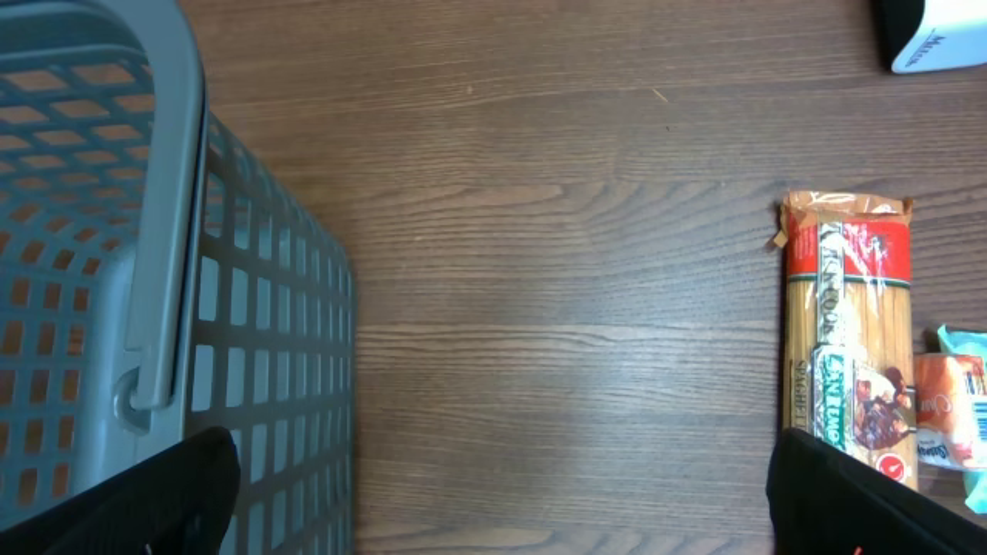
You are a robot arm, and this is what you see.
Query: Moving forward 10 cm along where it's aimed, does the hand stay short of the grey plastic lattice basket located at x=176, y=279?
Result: No.
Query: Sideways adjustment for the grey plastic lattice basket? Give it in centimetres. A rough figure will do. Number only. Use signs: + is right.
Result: -10
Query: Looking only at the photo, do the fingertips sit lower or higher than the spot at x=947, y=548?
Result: Higher.
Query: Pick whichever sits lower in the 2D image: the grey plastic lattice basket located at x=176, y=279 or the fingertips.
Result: The fingertips.
